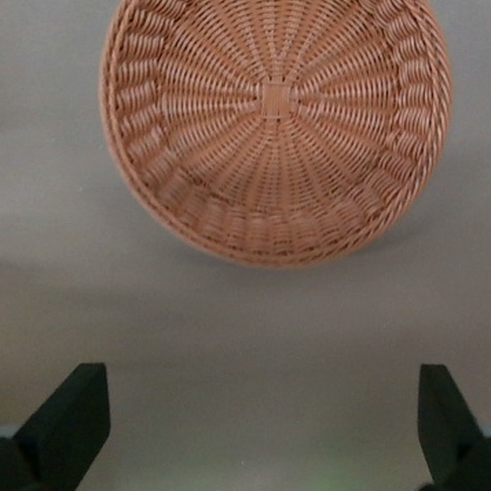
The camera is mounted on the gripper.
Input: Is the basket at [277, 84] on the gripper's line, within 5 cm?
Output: no
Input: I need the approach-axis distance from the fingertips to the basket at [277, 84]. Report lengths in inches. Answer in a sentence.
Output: The approach-axis offset between the TCP and the basket at [277, 84] is 13.3 in.
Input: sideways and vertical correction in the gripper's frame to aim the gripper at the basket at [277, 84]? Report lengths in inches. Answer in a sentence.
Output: The in-plane displacement from the gripper axis to the basket at [277, 84] amounts to 0.5 in left and 4.1 in up.
